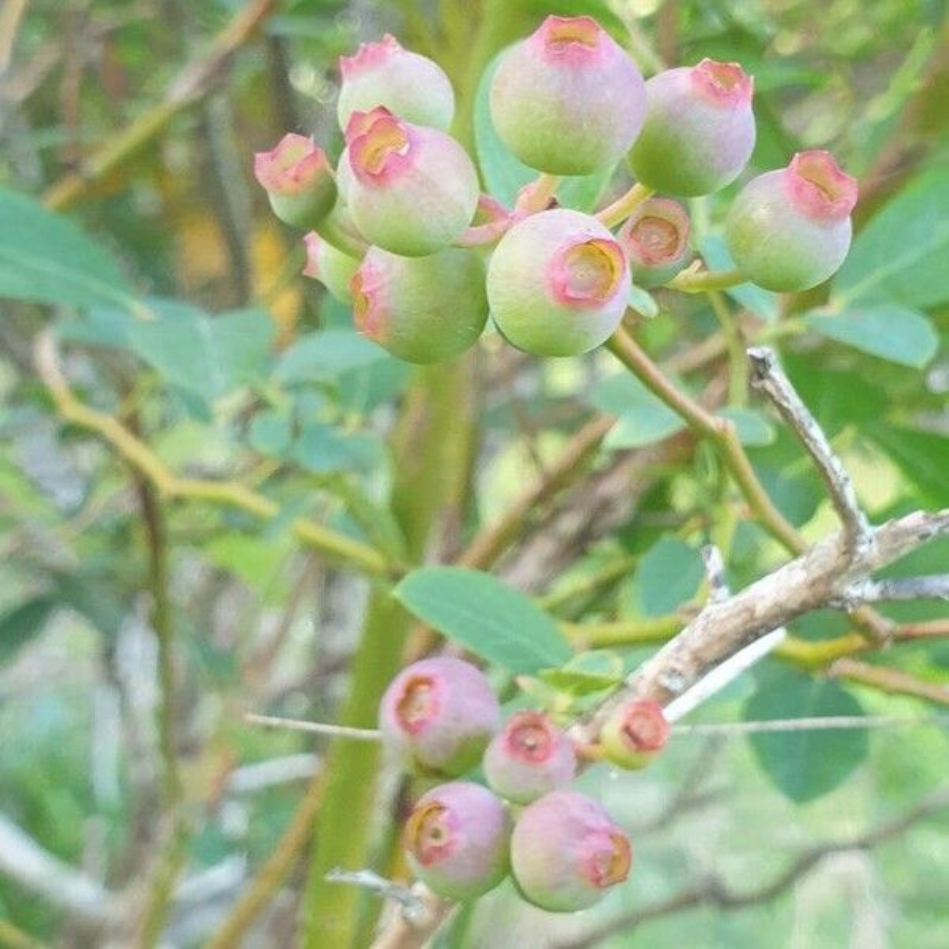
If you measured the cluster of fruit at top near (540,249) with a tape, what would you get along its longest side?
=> The length of the cluster of fruit at top near (540,249) is about 36 mm.
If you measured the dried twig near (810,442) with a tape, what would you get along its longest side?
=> The length of the dried twig near (810,442) is about 14 mm.
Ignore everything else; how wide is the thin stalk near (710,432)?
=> The thin stalk near (710,432) is approximately 2 mm in width.
